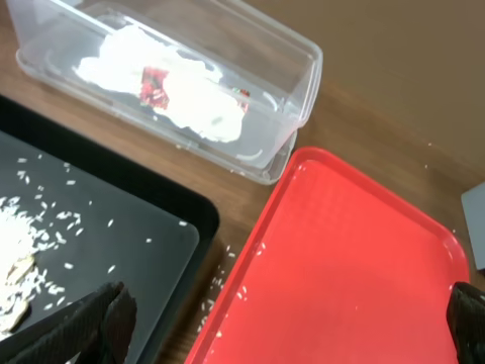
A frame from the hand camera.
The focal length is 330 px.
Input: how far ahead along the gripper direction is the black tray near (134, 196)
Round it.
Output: 21 cm
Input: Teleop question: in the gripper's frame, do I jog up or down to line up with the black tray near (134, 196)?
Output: down
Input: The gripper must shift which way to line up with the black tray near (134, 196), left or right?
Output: left
